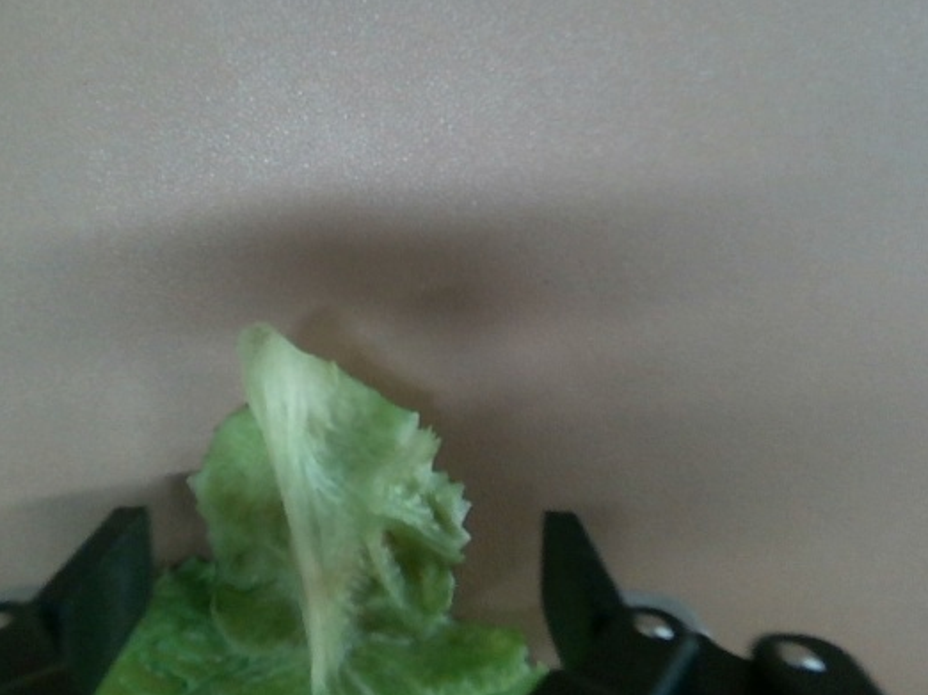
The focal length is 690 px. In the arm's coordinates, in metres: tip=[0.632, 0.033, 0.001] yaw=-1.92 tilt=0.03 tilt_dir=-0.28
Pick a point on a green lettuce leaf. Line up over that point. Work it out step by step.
Green lettuce leaf: pixel (320, 598)
Spot straight below the gripper: (353, 530)
Gap right in the picture ≈ -0.006 m
Gap up in the picture ≈ -0.003 m
Picture right, in the arm's axes = (cos(yaw), sin(yaw)) = (cos(-1.92), sin(-1.92)) = (-0.342, -0.940)
Picture up, in the arm's axes = (-sin(yaw), cos(yaw)) = (0.940, -0.342)
Move = gap right × picture right + gap up × picture up = -0.006 × (-0.342, -0.940) + (-0.003) × (0.940, -0.342) = (-0.001, 0.007) m
New position = tip + move = (0.632, 0.033) + (-0.001, 0.007) = (0.631, 0.040) m
Length of the move = √((-0.001)² + 0.007²) = 0.007 m
Lined up before the move (within 0.02 m)? 0.007 < 0.02, so yes
